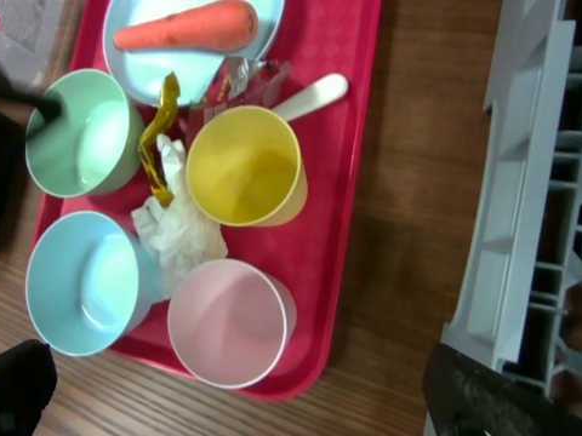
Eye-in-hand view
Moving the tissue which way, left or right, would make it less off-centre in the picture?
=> right
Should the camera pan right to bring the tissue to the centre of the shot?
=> no
